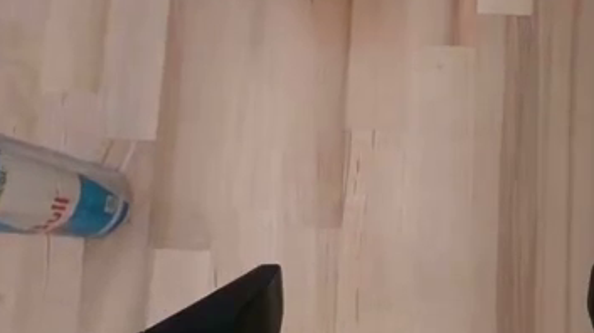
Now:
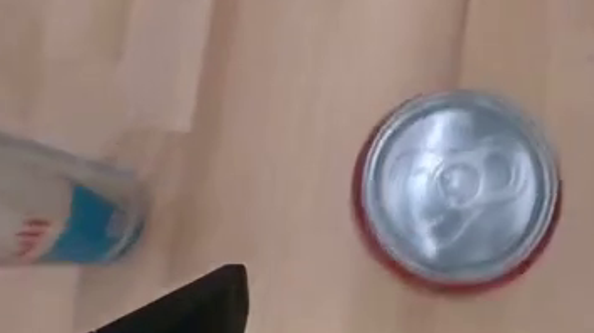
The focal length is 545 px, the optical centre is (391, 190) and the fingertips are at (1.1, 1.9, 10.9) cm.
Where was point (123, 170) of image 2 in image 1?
[111, 168]
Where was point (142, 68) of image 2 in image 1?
[117, 95]
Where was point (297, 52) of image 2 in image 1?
[229, 83]
